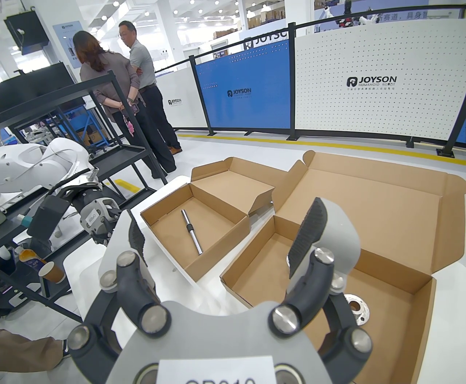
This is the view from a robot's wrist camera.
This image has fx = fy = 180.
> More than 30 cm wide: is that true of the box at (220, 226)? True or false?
False.
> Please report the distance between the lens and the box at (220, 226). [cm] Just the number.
53.9
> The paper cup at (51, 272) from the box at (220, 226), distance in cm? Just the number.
71.3
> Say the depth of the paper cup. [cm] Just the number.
66.1
